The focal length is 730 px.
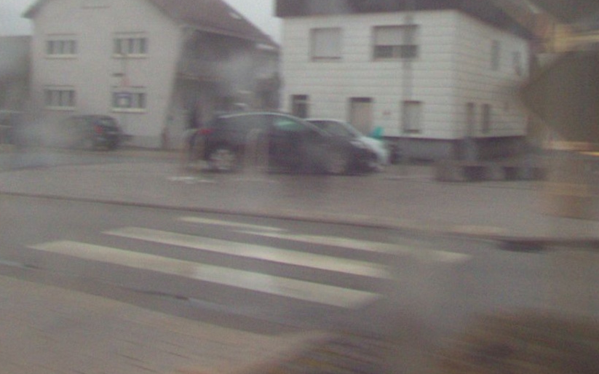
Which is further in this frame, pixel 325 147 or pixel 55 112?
pixel 55 112

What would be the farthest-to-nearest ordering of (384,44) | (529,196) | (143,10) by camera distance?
1. (143,10)
2. (384,44)
3. (529,196)

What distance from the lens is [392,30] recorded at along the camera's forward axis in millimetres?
31315

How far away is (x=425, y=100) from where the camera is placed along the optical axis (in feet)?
100

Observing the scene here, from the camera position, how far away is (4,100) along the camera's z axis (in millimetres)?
58064

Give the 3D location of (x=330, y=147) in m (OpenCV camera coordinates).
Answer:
(0.70, -0.90, 16.67)

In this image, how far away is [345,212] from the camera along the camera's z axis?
993 centimetres

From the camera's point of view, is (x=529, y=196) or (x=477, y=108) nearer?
(x=529, y=196)

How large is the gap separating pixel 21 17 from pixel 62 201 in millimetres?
32457

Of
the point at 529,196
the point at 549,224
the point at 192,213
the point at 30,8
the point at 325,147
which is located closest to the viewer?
the point at 549,224

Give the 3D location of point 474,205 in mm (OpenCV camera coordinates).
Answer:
(2566, 252, 10810)

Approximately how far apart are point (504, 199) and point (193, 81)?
96.1ft

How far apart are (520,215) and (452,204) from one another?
138 centimetres

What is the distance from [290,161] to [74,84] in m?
25.8

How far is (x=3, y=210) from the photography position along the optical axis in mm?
10201

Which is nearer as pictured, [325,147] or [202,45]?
[325,147]

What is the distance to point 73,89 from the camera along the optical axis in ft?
128

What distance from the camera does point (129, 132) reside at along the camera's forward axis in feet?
123

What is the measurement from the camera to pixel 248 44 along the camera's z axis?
43917 millimetres

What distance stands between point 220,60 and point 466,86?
15.9 m

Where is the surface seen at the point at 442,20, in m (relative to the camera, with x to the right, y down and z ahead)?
(5.98, -6.80, 29.93)

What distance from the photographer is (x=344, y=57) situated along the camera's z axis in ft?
106

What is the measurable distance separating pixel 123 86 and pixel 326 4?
1069 cm
